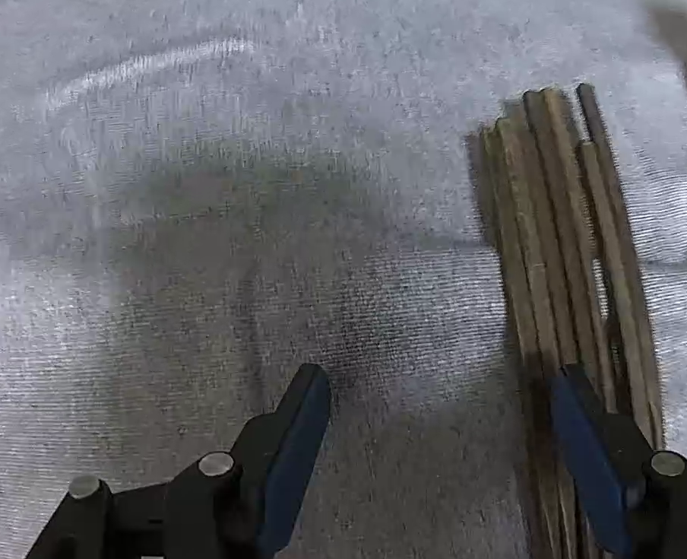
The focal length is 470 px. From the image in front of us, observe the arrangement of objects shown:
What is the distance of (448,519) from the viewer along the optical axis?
12.1 cm

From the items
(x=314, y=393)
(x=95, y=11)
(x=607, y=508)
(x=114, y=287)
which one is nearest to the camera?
(x=607, y=508)

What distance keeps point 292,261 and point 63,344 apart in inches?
3.23

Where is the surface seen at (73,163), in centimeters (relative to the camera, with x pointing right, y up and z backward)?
(-10.3, 4.0, -15.0)

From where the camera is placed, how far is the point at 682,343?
13.6cm

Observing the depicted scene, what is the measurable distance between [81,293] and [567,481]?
0.161 m

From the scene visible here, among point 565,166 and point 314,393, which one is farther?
point 565,166

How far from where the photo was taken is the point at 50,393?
0.416 ft

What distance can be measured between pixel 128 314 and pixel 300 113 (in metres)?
0.089

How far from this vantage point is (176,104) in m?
0.158

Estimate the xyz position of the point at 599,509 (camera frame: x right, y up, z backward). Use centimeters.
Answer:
(4.6, -4.5, -7.1)

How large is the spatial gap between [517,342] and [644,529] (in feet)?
0.262

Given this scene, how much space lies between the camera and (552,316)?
0.129 metres

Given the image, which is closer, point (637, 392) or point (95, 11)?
point (637, 392)

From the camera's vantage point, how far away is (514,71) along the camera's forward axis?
0.169m

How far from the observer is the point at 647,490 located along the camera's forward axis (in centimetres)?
6.3

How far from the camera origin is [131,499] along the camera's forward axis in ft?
0.257

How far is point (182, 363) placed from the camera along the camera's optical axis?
13.2 cm

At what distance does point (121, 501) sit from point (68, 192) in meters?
0.114

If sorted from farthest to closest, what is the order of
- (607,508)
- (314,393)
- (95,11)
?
(95,11)
(314,393)
(607,508)

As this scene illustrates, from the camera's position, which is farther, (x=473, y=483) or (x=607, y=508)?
(x=473, y=483)

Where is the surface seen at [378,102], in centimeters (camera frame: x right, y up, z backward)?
(1.1, 6.4, -16.1)
